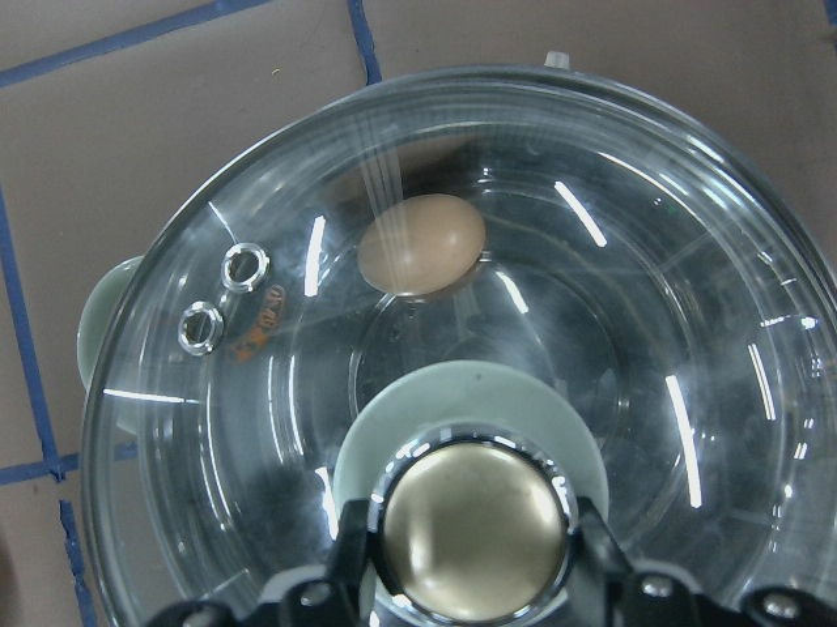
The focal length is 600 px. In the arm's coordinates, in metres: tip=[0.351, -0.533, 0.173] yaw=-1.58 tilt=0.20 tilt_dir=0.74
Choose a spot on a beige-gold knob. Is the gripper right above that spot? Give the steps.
Beige-gold knob: at (474, 527)
Spot straight below the gripper: (466, 536)
Gap right in the picture ≈ 0.003 m
Gap up in the picture ≈ 0.010 m
Picture right, in the arm's axes = (cos(yaw), sin(yaw)) = (cos(-1.58), sin(-1.58)) = (-0.009, -1.000)
Picture up, in the arm's axes = (-sin(yaw), cos(yaw)) = (1.000, -0.009)
Move = gap right × picture right + gap up × picture up = 0.003 × (-0.009, -1.000) + 0.010 × (1.000, -0.009) = (0.010, -0.003) m
Target = tip + move = (0.351, -0.533) + (0.010, -0.003) = (0.361, -0.536) m
Distance to move = √(0.010² + (-0.003)²) = 0.010 m
Lined up (within 0.02 m)? 0.010 < 0.02, so yes
